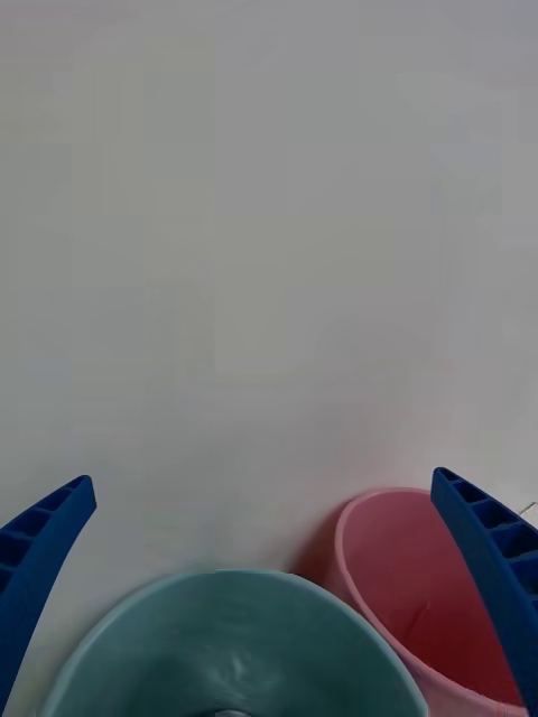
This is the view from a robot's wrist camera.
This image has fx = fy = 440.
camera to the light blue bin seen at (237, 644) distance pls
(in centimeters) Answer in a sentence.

The light blue bin seen at (237, 644) sits about 25.0 cm away.

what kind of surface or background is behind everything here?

it's a plain, smooth whitish-grey surface.

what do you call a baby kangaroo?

a joey

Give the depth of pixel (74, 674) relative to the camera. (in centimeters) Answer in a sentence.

The depth is 19.2 cm.

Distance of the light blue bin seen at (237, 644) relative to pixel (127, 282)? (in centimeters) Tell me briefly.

Somewhere around 21.3 cm.

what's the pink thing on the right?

it's an open, round container that looks like a cup or bucket.

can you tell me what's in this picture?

two open round containers, one teal and one pink, sit against a plain pale surface, with two blue gripper fingers at the sides.

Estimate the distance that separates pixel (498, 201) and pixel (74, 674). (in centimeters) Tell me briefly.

Looks like 35.5 cm.

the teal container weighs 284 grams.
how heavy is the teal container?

it weighs 284 grams.

